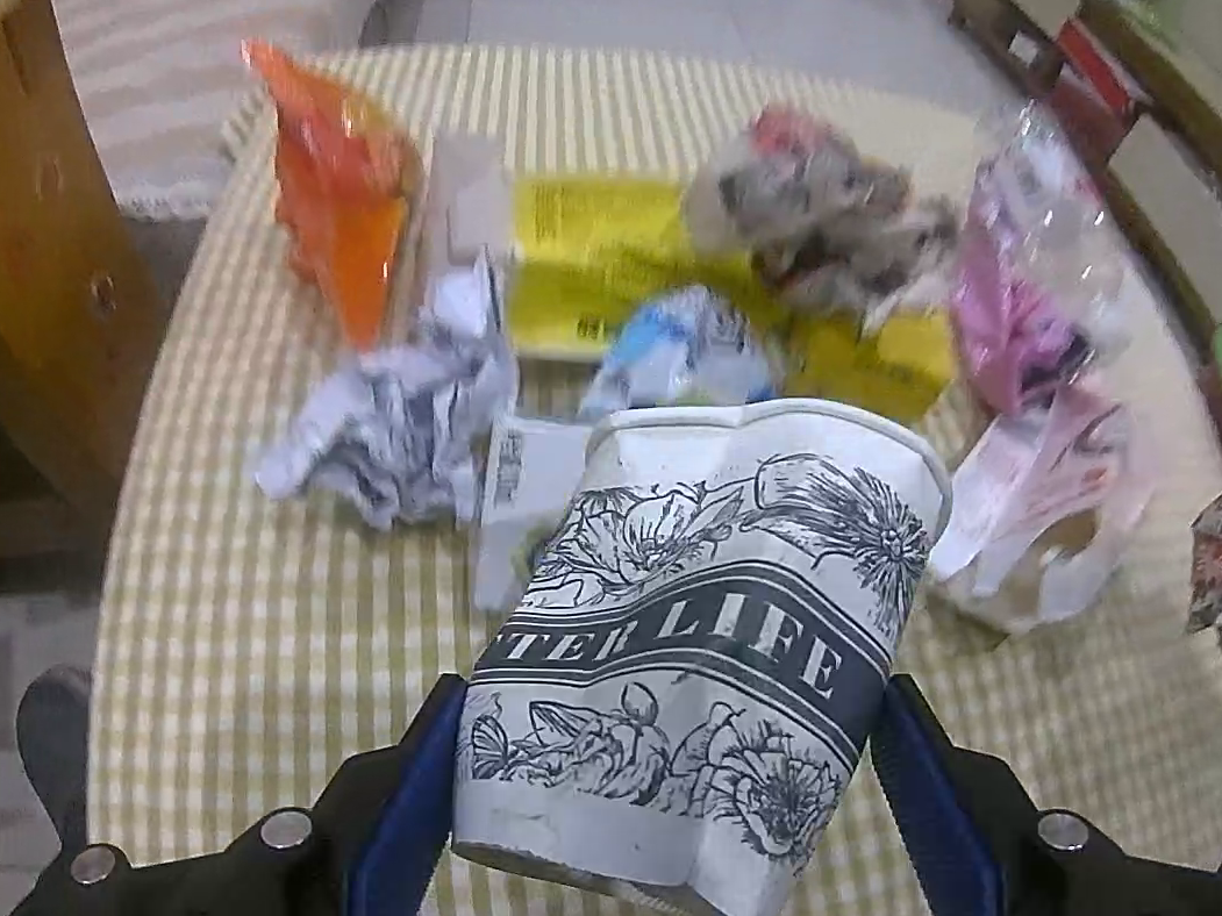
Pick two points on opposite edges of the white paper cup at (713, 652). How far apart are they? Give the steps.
True size ~ 5.6 cm
Endpoints: (528, 586), (878, 712)
Size in pixels = sqrt((878 - 528)**2 + (712 - 586)**2) = 372 px
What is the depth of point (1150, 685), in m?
0.26
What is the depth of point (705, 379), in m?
0.22
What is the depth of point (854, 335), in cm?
25.3
